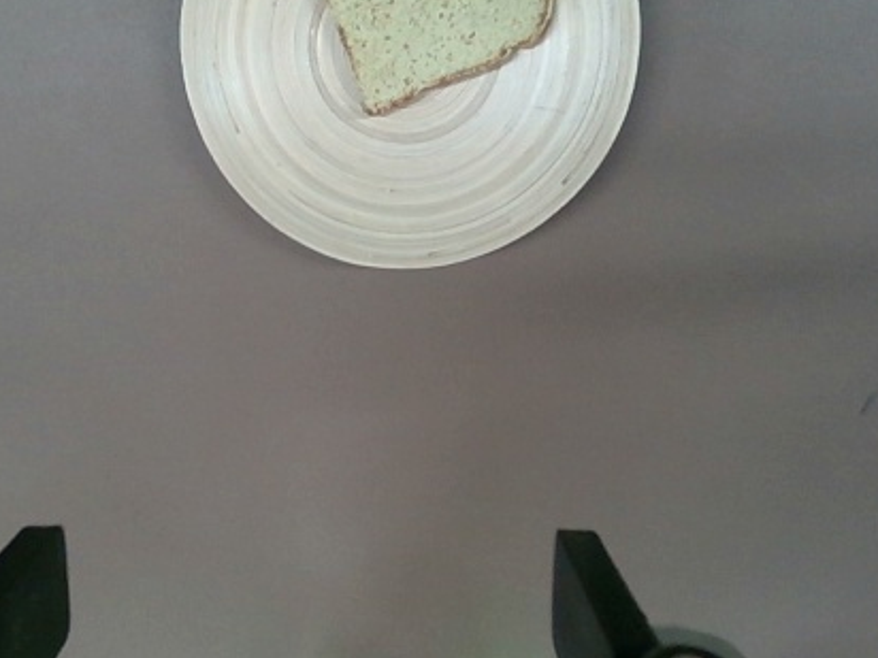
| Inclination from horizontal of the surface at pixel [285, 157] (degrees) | 16 |
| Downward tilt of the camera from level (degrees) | 72 |
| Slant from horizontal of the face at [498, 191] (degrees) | 21 |
